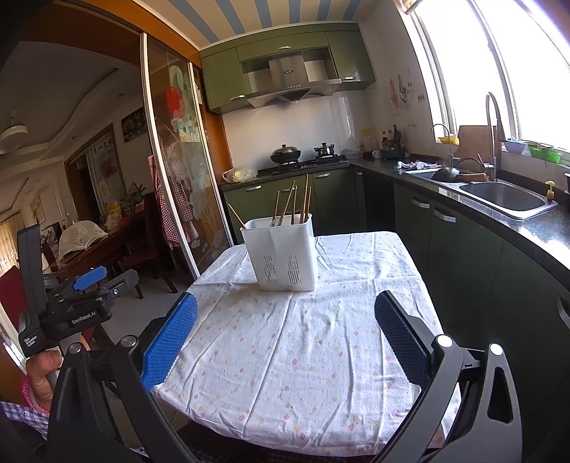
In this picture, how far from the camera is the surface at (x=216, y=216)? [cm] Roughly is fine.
194
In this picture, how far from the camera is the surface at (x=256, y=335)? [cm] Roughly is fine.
37
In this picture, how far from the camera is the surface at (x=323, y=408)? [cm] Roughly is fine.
22
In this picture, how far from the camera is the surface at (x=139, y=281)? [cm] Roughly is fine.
224
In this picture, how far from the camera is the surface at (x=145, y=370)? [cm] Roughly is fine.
6
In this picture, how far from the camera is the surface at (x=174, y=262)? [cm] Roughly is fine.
238
